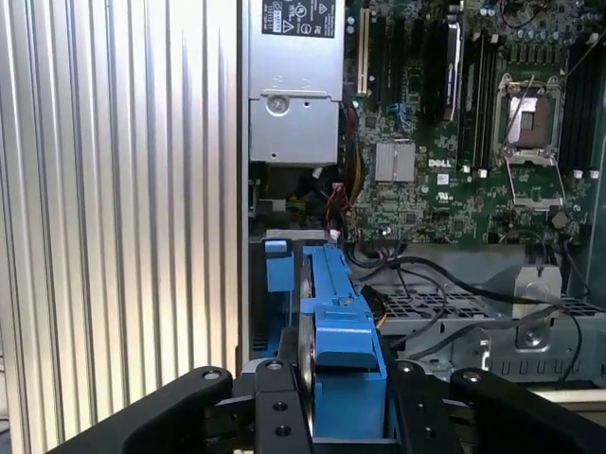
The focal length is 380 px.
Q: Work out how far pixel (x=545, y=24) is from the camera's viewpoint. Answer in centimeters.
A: Depth: 41.0 cm.
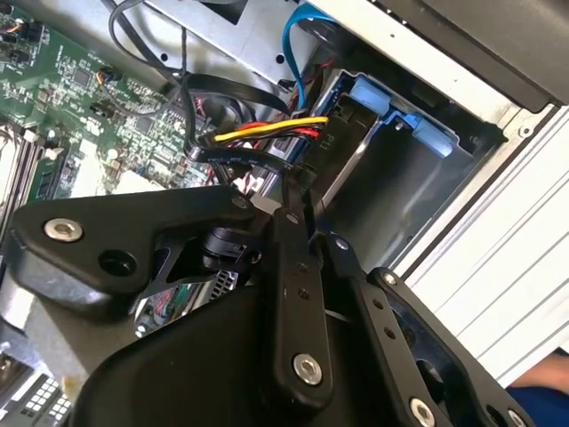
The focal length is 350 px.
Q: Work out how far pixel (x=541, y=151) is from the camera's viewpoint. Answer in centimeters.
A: Depth: 29.9 cm.
